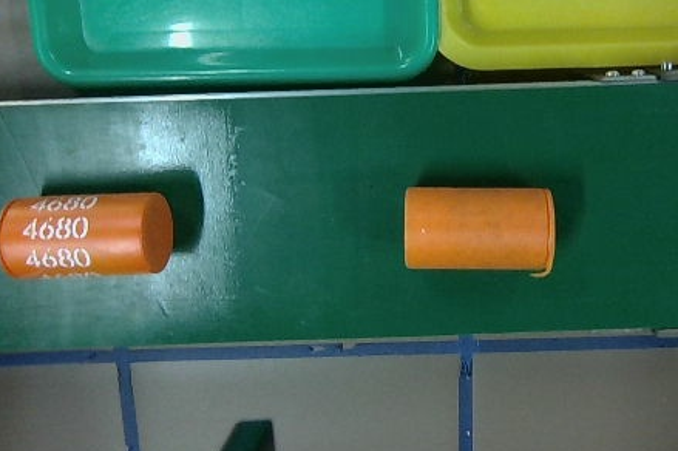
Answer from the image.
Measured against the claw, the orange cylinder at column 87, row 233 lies left.
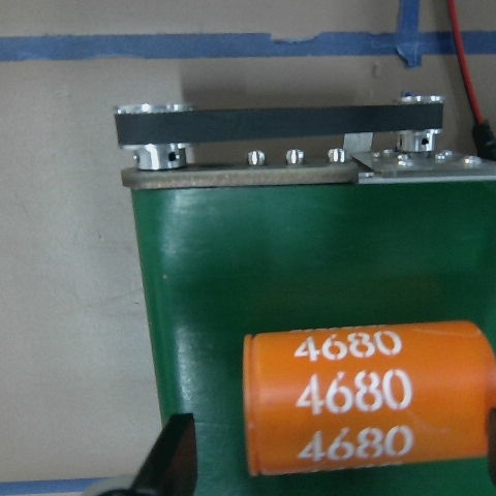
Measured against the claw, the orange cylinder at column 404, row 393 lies right.
